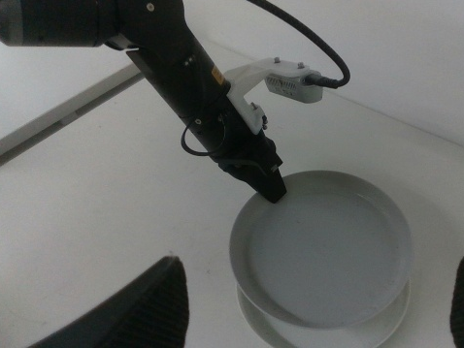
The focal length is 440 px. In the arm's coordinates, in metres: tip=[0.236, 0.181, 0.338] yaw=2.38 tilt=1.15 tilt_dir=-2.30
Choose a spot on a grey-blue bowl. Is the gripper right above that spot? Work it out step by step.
Grey-blue bowl: at (326, 246)
Where the gripper would land: below the picture
Gap right in the picture ~ 0.009 m
Gap up in the picture ~ 0.242 m
Picture right, in the arm's axes = (cos(yaw), sin(yaw)) = (cos(2.38), sin(2.38)) = (-0.724, 0.690)
Picture up, in the arm's axes = (-sin(yaw), cos(yaw)) = (-0.690, -0.724)
Move = gap right * picture right + gap up * picture up = 0.009 * (-0.724, 0.690) + 0.242 * (-0.690, -0.724) = (-0.173, -0.169) m
Target = tip + move = (0.236, 0.181) + (-0.173, -0.169) = (0.063, 0.012) m
Length of the move = sqrt((-0.173)**2 + (-0.169)**2) = 0.242 m
Lined up (within 0.02 m)? 0.242 >= 0.02, so no
